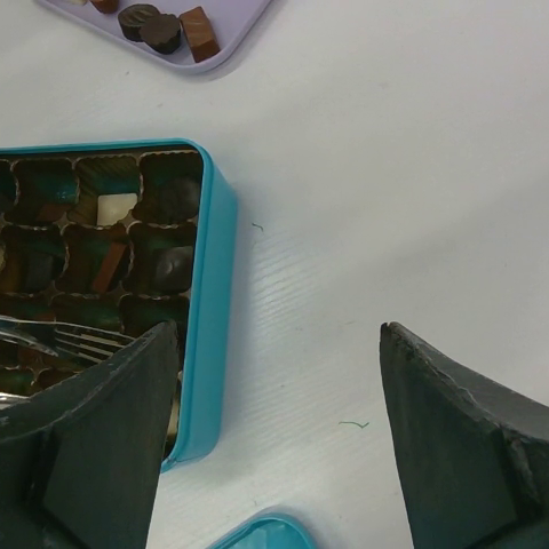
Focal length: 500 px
From the wrist camera's view, which side of the dark chocolate seen at (161,28) faces toward the gripper: right or left? right
For a person standing where the camera is and facing the same way, which hand, left or right, is nearer to the dark chocolate seen at (161,28)? left
